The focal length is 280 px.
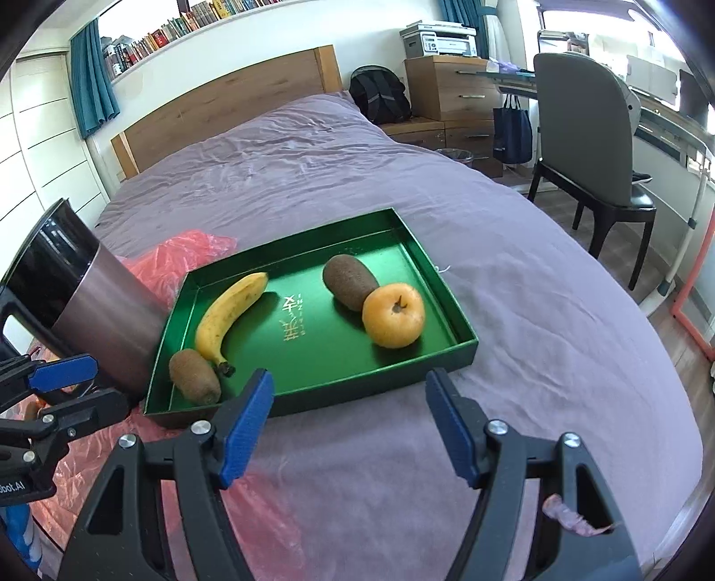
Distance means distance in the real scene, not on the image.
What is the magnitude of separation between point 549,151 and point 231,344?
109.9 centimetres

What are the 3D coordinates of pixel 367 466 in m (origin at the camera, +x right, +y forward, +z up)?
(0.012, 0.159, -0.111)

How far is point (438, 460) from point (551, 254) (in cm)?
26.7

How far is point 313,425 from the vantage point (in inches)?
7.56

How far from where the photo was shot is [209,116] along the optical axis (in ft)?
4.076

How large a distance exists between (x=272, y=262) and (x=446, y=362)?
26.0cm

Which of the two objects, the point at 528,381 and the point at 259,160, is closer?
the point at 528,381

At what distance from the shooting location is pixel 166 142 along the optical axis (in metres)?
1.253

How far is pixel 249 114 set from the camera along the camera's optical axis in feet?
4.276

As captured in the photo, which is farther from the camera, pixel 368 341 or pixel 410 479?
pixel 368 341

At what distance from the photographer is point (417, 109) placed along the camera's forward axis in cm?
142.5

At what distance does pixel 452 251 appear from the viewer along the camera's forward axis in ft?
0.971

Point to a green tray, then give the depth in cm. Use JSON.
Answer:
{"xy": [447, 352], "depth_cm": 18.3}

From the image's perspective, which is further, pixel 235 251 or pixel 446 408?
pixel 235 251

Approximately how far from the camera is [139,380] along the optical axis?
0.242 meters

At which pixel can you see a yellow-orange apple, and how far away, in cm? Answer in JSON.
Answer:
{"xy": [393, 315], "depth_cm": 21.0}

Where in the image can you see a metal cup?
[90, 303]

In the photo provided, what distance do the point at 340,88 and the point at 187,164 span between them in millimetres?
994

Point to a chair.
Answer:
(595, 134)

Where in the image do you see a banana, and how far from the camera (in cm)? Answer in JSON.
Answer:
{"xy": [229, 308], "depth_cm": 28.0}

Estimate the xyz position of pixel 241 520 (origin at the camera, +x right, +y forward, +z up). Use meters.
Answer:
(-0.073, 0.131, -0.149)

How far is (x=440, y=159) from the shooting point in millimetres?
572
